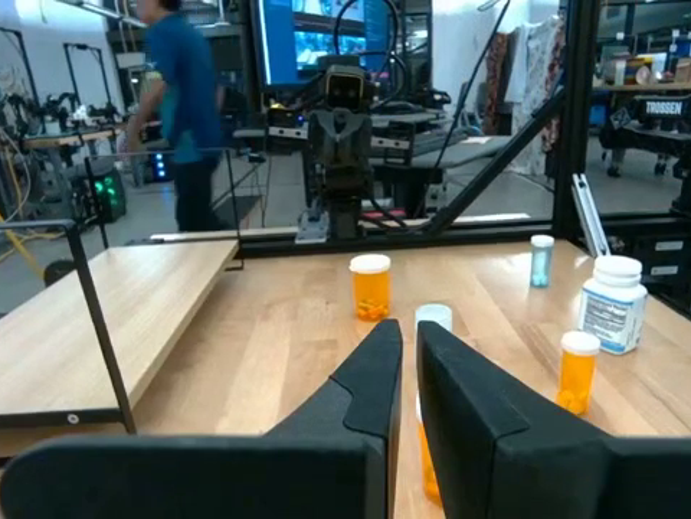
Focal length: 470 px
In this picture, the cap located at column 580, row 343 is positioned, with respect to the orange cylindrical medicine bottle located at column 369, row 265, to the right.
Along the image's vertical axis, the cap located at column 580, row 343 is displaced from the orange cylindrical medicine bottle in this direction: down.
Against the cap located at column 580, row 343, in depth from the camera, the orange cylindrical medicine bottle is farther.
